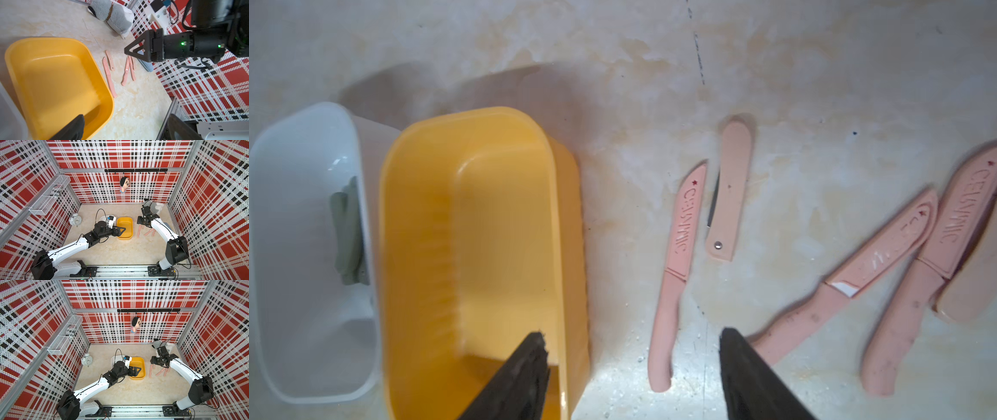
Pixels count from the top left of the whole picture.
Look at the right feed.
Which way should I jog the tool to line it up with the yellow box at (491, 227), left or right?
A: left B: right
A
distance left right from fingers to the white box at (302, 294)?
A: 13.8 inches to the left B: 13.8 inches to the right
A
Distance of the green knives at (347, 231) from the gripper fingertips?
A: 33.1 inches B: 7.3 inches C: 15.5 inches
C
